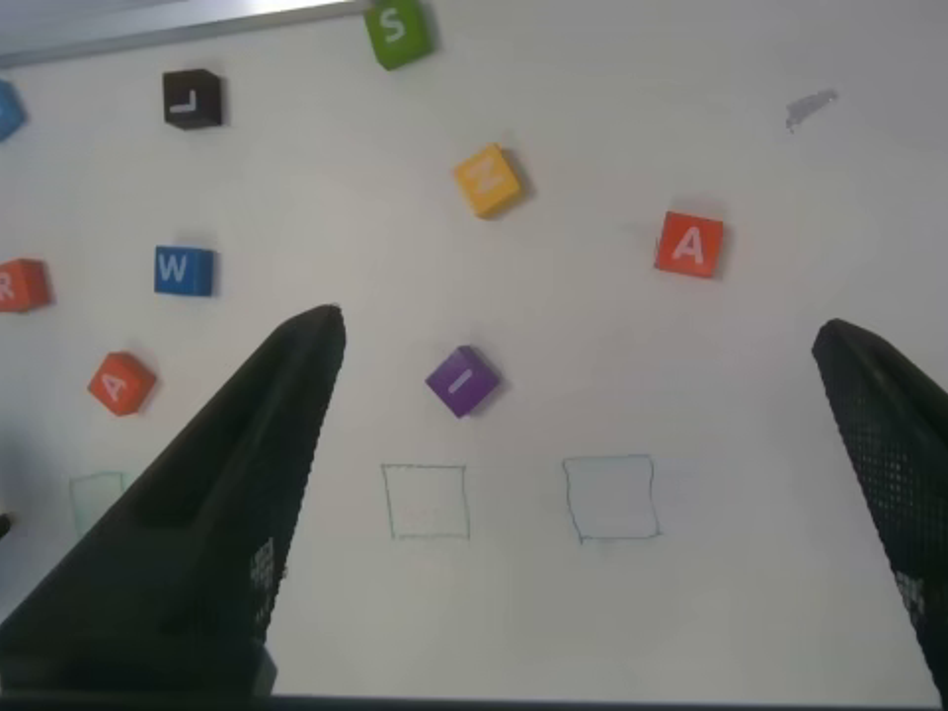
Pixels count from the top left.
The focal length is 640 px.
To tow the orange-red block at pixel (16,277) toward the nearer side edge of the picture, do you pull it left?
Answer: yes
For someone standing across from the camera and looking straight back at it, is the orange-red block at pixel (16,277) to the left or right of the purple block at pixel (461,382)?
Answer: right
